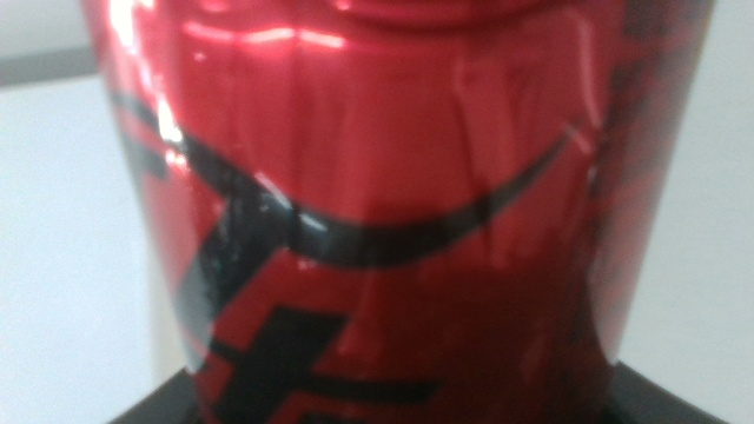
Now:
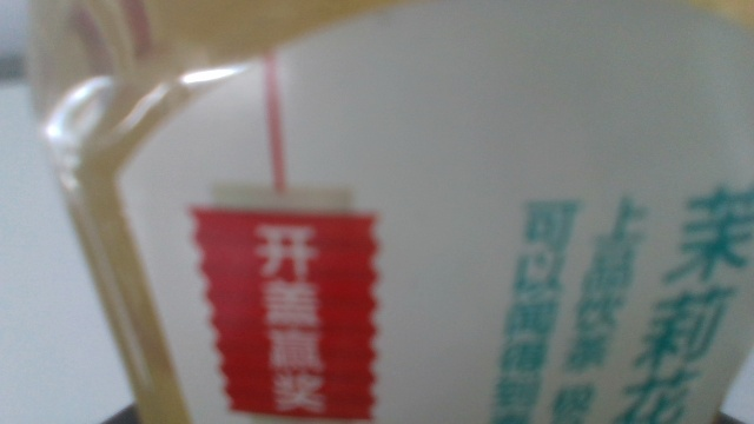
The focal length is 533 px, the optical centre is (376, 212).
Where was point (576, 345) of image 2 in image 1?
on the gripper
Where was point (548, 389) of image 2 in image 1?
on the gripper
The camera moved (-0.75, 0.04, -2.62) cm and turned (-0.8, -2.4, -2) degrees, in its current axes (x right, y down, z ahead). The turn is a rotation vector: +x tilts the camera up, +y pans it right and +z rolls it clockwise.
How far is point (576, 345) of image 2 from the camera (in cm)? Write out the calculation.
In image 1: it moves with the camera, so can't triangulate
Depth ~ 9.6 cm
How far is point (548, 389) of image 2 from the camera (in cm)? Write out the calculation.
In image 1: it moves with the camera, so can't triangulate
Depth ~ 10.2 cm
